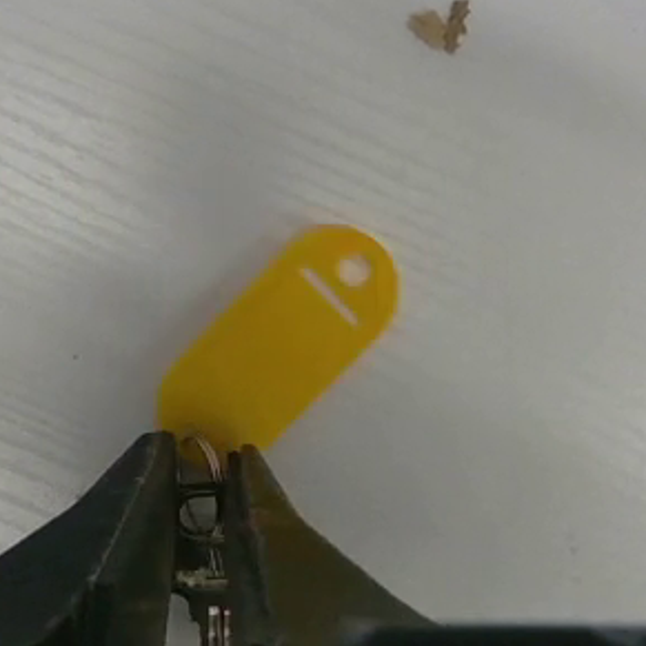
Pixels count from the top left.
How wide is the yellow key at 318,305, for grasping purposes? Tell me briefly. The yellow key at 318,305 is roughly 2.1 cm across.
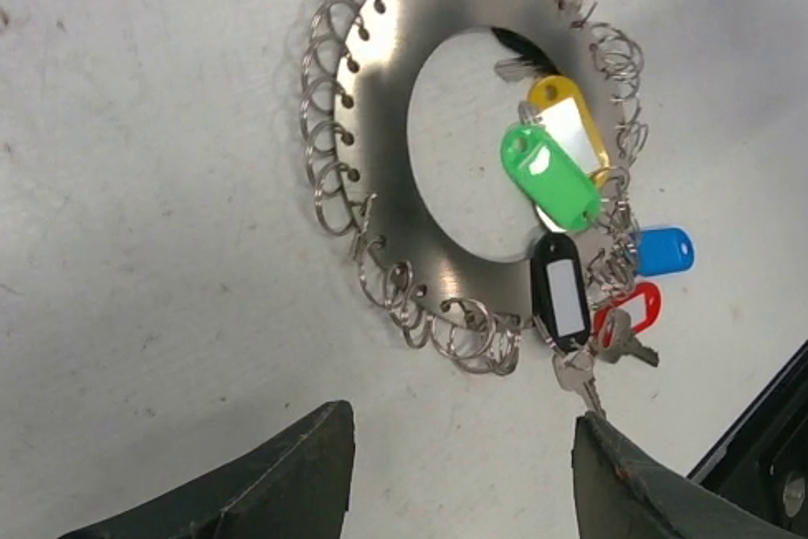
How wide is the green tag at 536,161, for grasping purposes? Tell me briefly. The green tag at 536,161 is roughly 2.3 cm across.
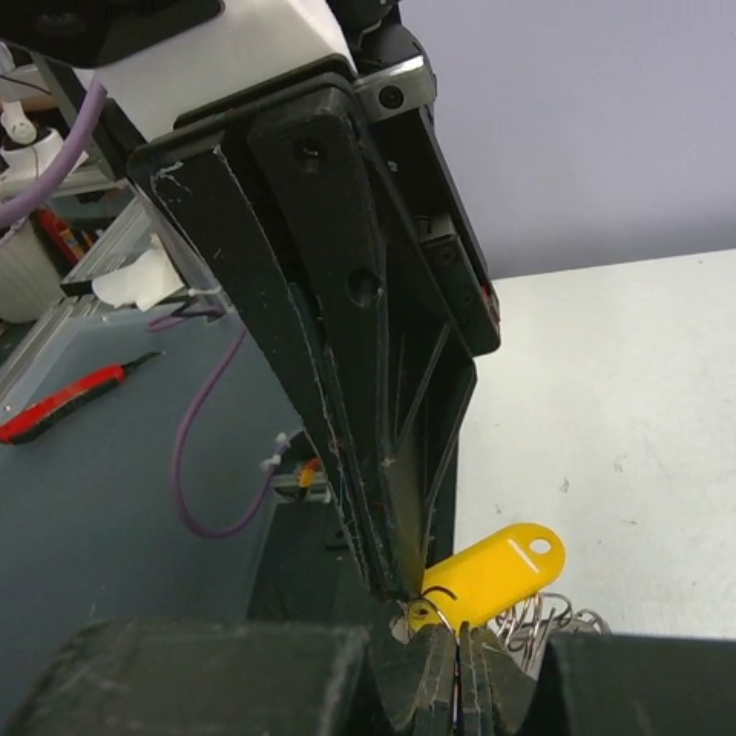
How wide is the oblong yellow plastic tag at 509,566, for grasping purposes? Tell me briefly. The oblong yellow plastic tag at 509,566 is roughly 1.8 cm across.
